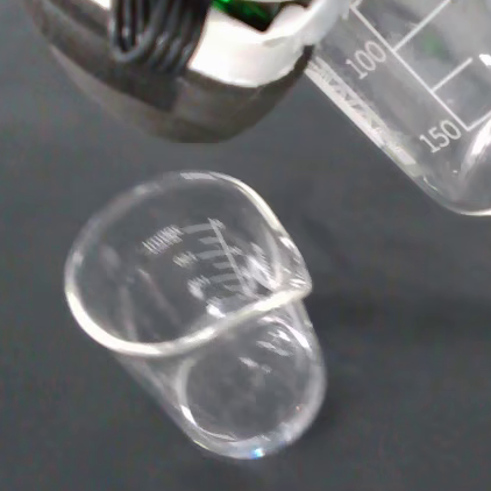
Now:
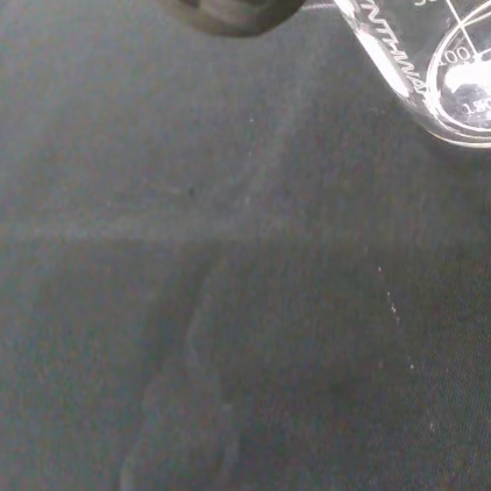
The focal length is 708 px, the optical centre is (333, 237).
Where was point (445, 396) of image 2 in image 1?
[480, 255]
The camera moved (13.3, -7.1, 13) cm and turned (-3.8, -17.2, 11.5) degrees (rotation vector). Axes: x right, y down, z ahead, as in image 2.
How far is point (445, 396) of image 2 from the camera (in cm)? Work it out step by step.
In image 1: (480, 255)
Lens distortion: small
Corrected for the turn = (480, 255) rotated by (3.8, 17.2, -11.5) degrees = (719, 151)
Shift in x = 719 − 445 = 274 px
Pixels from centre = 719 − 333 = 386 px
Depth = (focal length × move right − pixels from centre × move ahead) ÷ shift = (708 × 13.3 − 386 × 13) ÷ 274 = (9416.4 − 5018) ÷ 274 = 4398.4 ÷ 274 = 16.1 cm
